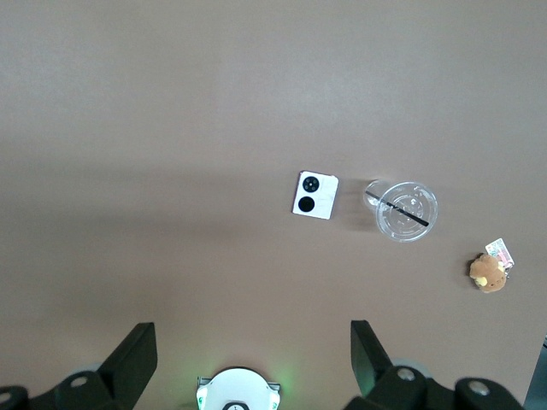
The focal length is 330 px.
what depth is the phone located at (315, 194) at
About 64.3cm.
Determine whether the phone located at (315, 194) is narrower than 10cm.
yep
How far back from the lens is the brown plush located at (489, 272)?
It's about 66.7cm away.
